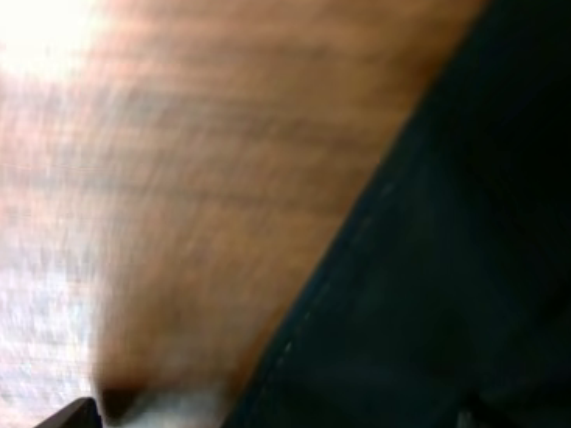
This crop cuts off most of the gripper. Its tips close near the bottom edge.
(1) Need the left-right offset of the black fabric @ [545, 277] wrt the fingertips.
[1] right by 4.6 centimeters
[2] left by 4.6 centimeters
Solution: [1]
(2) In the end effector's frame, where vertically is the black fabric @ [545, 277] compared with the gripper's line of pointing?
[1] up by 2.9 centimeters
[2] down by 2.9 centimeters
Solution: [1]
